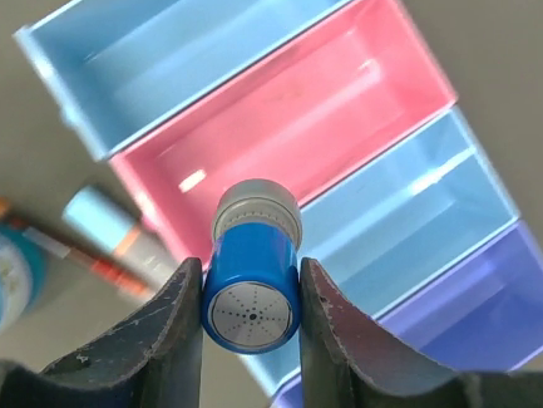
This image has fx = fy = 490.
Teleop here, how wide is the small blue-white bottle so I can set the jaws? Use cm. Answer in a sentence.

To fit around the small blue-white bottle, the fingers should spread 2.4 centimeters.

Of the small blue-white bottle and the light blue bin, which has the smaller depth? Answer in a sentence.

Between the light blue bin and the small blue-white bottle, the nearer to the camera turns out to be the small blue-white bottle.

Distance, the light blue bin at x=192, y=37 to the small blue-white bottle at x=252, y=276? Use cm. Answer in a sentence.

Going straight from the light blue bin to the small blue-white bottle covers 23.0 centimeters.

